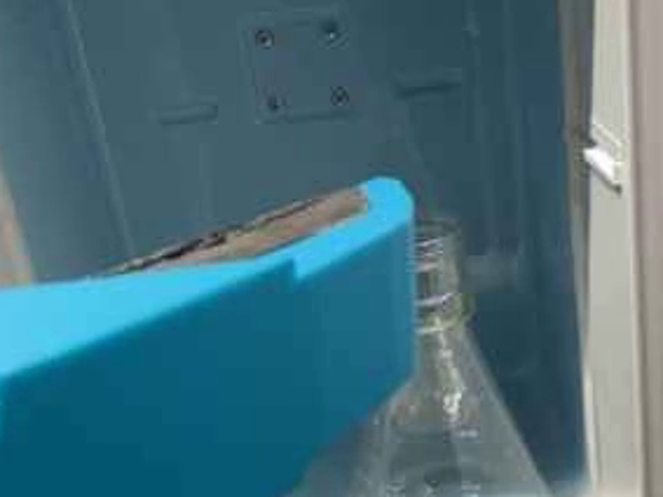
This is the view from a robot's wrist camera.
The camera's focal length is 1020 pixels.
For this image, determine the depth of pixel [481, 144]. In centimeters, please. 46.3
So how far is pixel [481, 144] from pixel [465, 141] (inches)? 0.3
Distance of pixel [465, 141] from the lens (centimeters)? 46.4
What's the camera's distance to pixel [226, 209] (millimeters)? 483
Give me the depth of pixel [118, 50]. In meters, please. 0.462
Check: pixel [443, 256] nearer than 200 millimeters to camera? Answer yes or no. no
